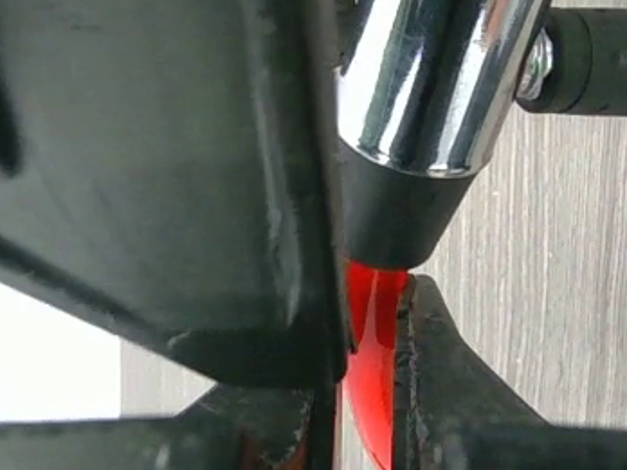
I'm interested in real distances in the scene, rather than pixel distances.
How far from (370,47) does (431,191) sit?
0.022 meters

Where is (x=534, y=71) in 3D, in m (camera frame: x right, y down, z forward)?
(0.031, -0.023, 0.105)

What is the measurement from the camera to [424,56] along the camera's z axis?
3.82 inches

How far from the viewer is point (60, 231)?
0.199ft

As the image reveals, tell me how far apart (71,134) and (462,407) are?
51mm

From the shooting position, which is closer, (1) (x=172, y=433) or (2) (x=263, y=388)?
(1) (x=172, y=433)

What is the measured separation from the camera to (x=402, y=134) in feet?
0.342

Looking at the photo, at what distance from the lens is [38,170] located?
0.056m

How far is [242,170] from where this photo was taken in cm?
5.6

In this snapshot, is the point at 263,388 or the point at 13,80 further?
the point at 263,388

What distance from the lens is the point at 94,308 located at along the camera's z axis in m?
0.067

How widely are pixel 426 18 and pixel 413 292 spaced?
0.048m

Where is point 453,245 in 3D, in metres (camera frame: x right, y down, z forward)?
(0.075, 0.005, 0.410)

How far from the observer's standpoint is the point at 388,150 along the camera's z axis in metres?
0.107

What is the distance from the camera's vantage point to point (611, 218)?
1.109 feet

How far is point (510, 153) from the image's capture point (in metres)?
0.376

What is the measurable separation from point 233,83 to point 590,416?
13.64 inches

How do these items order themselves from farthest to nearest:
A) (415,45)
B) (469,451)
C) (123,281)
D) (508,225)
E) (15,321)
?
(15,321) → (508,225) → (415,45) → (123,281) → (469,451)

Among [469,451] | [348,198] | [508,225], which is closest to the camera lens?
[469,451]

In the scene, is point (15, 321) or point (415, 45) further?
point (15, 321)

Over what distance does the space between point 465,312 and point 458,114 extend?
31.8cm

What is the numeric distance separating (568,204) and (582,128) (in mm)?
36

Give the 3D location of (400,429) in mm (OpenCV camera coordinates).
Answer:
(9, 19, 77)
